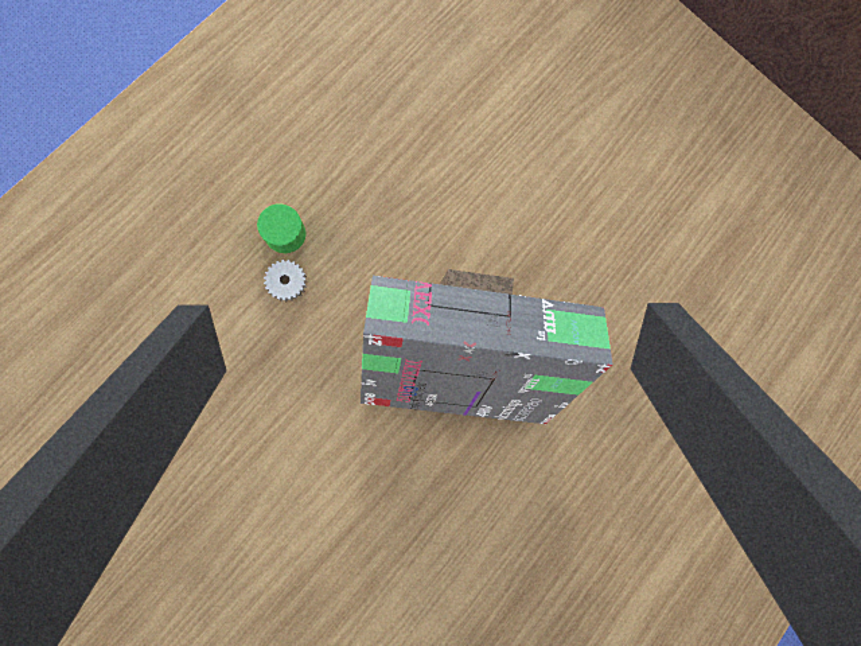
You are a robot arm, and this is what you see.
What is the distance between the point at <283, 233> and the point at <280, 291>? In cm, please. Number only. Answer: 4.1
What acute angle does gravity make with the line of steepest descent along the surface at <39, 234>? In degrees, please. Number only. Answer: 90
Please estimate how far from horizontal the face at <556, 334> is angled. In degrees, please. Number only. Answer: 23
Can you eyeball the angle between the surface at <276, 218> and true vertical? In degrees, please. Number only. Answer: 90
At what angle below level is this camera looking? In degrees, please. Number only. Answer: 81
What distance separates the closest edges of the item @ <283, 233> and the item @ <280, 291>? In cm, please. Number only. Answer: 0.7
